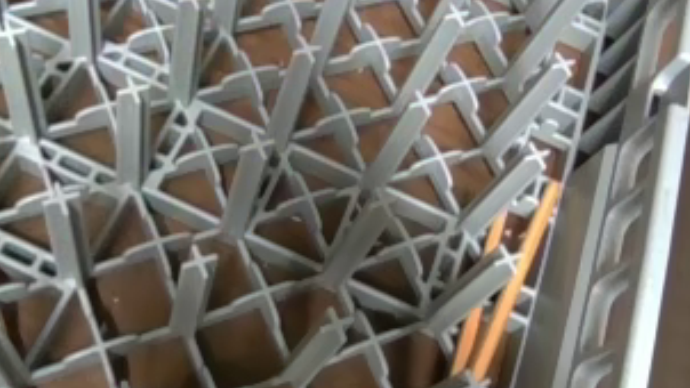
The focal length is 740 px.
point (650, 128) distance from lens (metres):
0.35
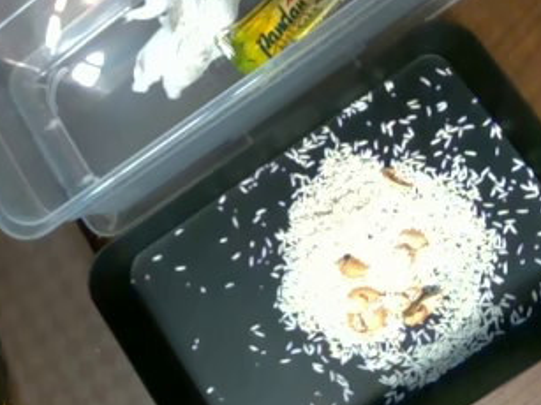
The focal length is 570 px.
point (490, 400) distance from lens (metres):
0.35
